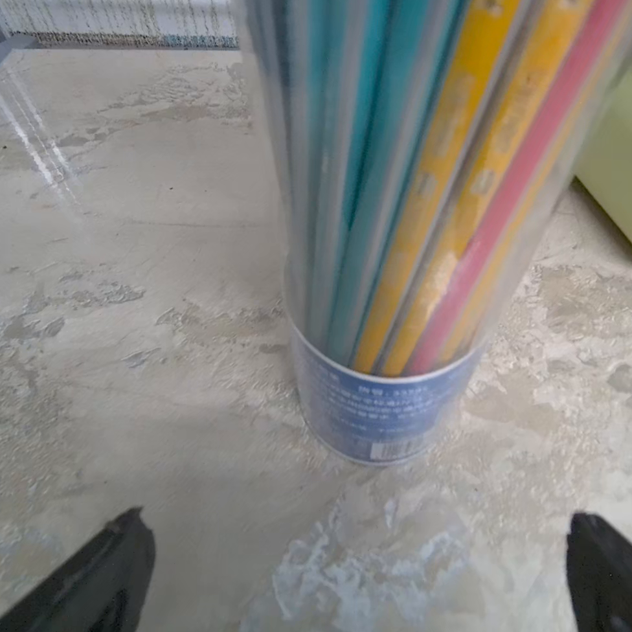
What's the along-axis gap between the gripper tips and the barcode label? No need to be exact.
Around 0.05 m
